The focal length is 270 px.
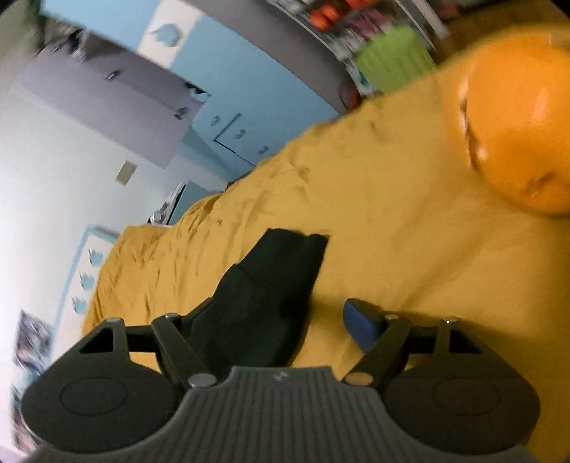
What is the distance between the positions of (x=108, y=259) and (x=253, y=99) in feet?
4.01

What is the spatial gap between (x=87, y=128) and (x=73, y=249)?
2.892 feet

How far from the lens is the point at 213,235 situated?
37.9cm

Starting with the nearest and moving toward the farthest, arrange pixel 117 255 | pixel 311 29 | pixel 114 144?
pixel 311 29, pixel 117 255, pixel 114 144

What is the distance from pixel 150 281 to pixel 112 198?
1.24 m

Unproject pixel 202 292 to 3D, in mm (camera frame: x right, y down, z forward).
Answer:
(-110, 68, 337)

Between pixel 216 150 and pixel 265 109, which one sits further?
pixel 216 150

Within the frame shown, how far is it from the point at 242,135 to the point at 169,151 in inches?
18.25

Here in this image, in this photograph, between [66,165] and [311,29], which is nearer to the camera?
[311,29]

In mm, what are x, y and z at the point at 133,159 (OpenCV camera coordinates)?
(-1126, -603, 1673)

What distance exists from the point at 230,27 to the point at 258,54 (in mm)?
192

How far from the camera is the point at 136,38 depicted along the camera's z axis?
90.1cm

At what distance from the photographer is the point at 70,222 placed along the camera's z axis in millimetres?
1349

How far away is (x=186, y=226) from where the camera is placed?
21.14 inches

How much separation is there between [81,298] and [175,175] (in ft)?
3.74

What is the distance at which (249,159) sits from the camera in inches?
68.83

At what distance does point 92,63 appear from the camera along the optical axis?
43.33 inches

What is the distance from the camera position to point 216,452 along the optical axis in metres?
0.04

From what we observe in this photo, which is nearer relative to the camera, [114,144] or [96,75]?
[96,75]

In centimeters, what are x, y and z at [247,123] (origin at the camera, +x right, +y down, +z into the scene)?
(-21.9, -69.1, 144.1)

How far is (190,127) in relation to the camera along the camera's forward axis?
5.275 feet

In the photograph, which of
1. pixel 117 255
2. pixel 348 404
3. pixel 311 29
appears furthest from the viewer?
pixel 117 255

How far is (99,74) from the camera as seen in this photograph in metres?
1.15
